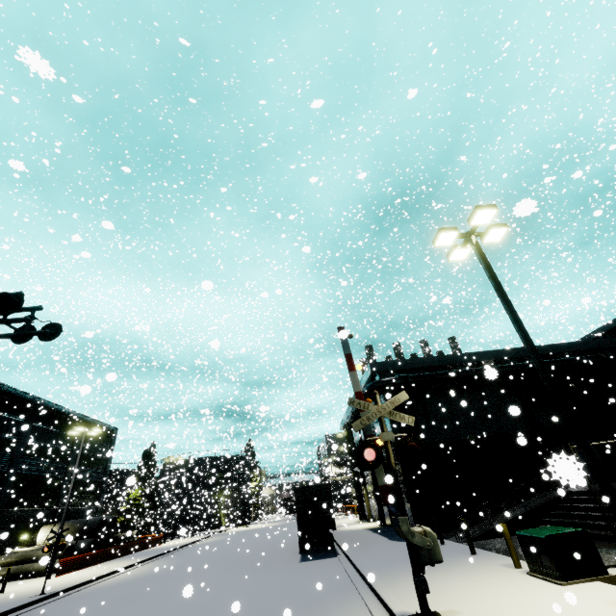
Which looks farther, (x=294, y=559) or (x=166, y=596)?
(x=294, y=559)

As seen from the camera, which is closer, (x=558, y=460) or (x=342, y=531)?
(x=558, y=460)

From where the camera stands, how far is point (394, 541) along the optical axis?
1800cm

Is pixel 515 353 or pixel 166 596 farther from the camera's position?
pixel 515 353

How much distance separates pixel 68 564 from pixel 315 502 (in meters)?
20.1

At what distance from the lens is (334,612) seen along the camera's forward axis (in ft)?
29.5

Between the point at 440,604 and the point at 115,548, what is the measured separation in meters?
33.3

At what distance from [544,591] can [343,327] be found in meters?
8.48

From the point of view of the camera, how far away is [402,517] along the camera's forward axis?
7523mm

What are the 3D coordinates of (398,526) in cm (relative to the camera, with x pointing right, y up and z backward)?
(224, -538, -757)

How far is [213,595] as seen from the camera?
41.5 ft

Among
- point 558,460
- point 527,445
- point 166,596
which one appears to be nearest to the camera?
point 558,460

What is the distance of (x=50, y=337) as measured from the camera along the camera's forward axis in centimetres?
972

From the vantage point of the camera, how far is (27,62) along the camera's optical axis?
5.24 feet

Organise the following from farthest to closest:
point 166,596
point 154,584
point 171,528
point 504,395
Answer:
1. point 171,528
2. point 504,395
3. point 154,584
4. point 166,596

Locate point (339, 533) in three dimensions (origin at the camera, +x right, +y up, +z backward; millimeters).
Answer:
(2561, -18481, -25219)

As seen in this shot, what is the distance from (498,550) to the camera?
505 inches

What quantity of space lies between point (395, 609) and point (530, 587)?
3.68 m

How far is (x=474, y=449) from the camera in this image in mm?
20625

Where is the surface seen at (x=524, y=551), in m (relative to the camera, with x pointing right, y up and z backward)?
(6.49, -7.33, -9.26)

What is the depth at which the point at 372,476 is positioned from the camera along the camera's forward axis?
2805 centimetres

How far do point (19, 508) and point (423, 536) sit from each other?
39520 mm

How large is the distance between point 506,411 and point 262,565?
18.8 m
